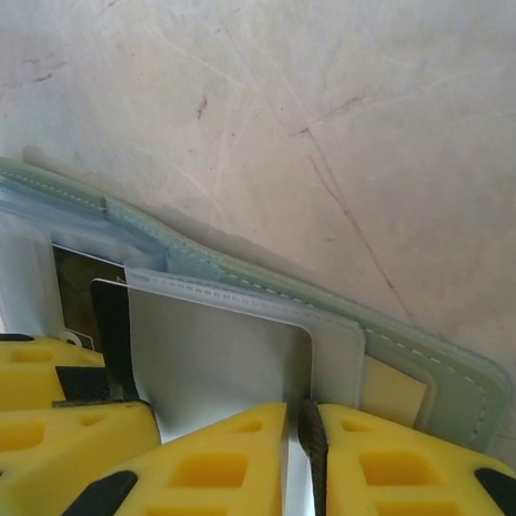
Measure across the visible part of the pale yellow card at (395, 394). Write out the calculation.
Actual span ≈ 1.1 cm
Edge pixels: (363, 382), (421, 405)
Span in pixels = sqrt((421 - 363)^2 + (405 - 382)^2) = 62 px
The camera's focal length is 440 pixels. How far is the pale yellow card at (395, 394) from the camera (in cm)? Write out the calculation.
Depth = focal length * actual span / span in pixels = 440 * 1.1 / 62 = 7.8 cm
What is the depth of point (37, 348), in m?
0.122
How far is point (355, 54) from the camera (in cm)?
6.3
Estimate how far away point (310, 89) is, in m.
0.069
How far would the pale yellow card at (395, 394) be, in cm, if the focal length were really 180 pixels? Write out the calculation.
Depth = focal length * actual span / span in pixels = 180 * 1.1 / 62 = 3.2 cm
